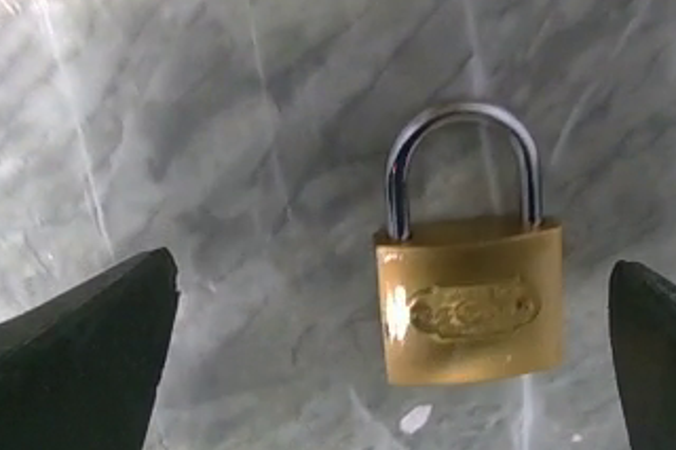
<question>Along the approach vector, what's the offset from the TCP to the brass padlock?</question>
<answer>The brass padlock: 0.5 centimetres.</answer>
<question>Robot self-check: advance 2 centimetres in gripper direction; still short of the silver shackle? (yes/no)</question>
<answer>yes</answer>
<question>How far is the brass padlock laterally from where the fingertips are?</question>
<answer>Approximately 1.5 centimetres right.</answer>
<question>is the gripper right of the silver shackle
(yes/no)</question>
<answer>no</answer>
